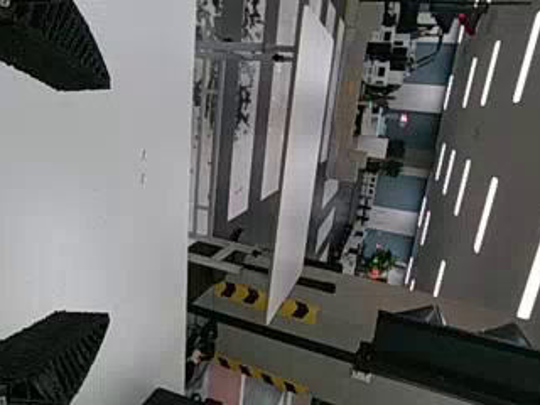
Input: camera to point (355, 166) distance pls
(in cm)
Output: 666
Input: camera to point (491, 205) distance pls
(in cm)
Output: 572
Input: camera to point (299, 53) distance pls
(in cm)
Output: 122
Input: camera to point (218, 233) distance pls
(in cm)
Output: 267
